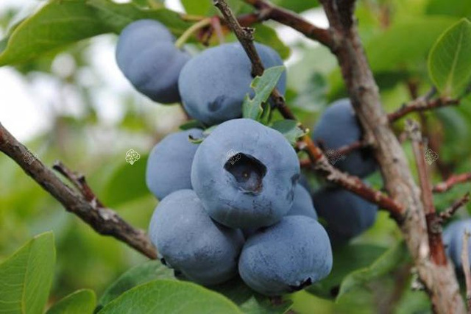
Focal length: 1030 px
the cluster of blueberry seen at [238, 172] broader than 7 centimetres Nope.
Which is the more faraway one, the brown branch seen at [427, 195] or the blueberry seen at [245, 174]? The brown branch.
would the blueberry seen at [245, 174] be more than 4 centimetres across Nope.
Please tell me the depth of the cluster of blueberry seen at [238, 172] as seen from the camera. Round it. 15 centimetres.
